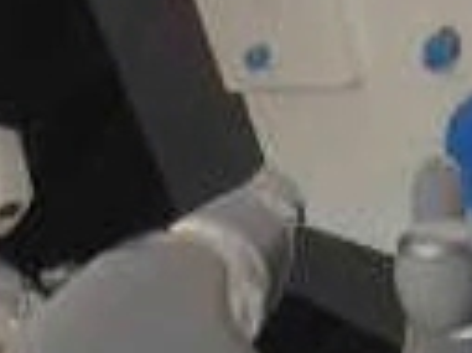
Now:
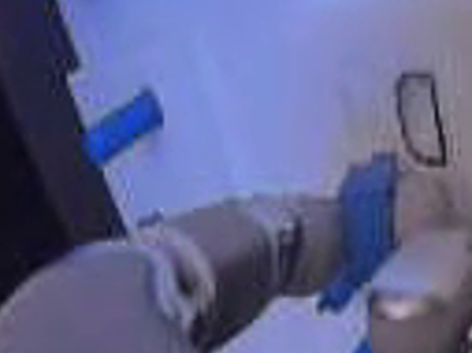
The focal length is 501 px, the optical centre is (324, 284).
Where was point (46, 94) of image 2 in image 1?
out of view
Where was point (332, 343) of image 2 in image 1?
[427, 130]
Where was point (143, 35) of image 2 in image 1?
out of view
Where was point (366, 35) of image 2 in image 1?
out of view
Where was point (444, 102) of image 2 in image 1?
out of view
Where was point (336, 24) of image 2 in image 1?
out of view
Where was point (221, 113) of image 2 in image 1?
out of view
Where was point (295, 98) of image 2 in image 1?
out of view
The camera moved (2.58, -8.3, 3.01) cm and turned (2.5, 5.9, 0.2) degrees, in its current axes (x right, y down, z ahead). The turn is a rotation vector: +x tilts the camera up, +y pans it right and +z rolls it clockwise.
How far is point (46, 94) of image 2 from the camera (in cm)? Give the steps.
Same point in image 1: out of view, so can't triangulate
Estimated depth ≈ 41.6 cm
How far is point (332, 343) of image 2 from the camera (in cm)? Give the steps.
Same point in image 1: (427, 130)
Lens distortion: too large to triangulate
Estimated depth ≈ 25.6 cm
